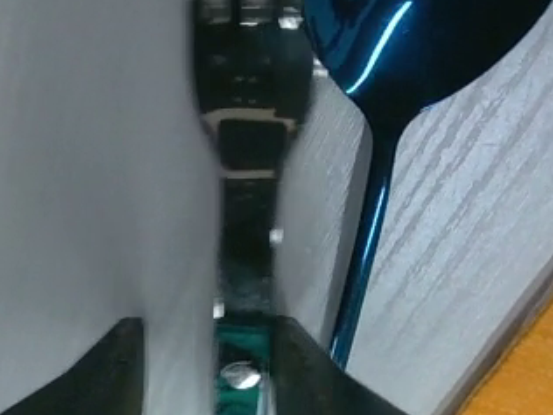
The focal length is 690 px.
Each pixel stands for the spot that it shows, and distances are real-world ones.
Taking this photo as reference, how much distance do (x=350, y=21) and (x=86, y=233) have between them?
65mm

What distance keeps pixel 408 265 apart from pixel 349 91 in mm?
42

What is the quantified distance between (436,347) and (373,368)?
14 millimetres

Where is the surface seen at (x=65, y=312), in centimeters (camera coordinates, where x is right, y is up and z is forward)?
(-4.5, -2.3, 14.2)

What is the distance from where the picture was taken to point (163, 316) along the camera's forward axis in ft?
0.47

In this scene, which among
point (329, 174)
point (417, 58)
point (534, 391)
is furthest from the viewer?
point (534, 391)

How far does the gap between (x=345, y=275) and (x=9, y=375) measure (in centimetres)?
7.9

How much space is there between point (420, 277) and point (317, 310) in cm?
2.2

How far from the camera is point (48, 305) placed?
140mm

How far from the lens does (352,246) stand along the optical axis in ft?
0.46

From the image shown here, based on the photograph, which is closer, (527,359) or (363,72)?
(363,72)

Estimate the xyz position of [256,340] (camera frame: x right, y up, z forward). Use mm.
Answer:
(-4, -28, 142)

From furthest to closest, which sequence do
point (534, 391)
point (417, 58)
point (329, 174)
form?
1. point (534, 391)
2. point (329, 174)
3. point (417, 58)

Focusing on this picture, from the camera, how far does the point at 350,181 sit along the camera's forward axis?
132mm

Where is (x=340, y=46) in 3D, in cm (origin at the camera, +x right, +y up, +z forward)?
(1.0, 2.5, 11.1)

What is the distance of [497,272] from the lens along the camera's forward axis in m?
0.14

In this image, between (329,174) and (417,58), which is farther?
(329,174)

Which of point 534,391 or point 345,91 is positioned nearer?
point 345,91

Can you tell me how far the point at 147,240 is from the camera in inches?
5.33

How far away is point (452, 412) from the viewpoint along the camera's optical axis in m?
0.16

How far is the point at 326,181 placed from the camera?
13.2cm

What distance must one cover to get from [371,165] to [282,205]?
1.8cm

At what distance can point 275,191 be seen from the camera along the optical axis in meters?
0.13
